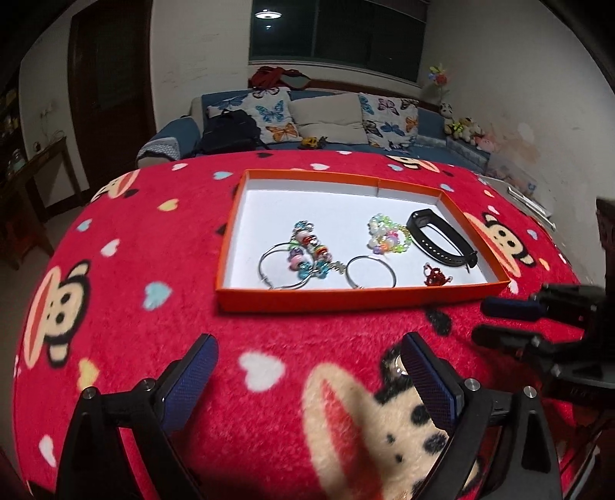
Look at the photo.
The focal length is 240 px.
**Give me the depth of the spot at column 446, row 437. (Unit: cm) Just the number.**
11.7

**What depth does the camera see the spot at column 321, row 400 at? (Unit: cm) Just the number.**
14.0

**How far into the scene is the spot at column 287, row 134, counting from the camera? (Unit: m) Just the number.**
1.430

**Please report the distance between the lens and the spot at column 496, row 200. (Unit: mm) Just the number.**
414

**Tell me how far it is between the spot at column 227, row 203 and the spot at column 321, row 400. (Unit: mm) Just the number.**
254

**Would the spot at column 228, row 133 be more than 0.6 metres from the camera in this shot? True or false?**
true

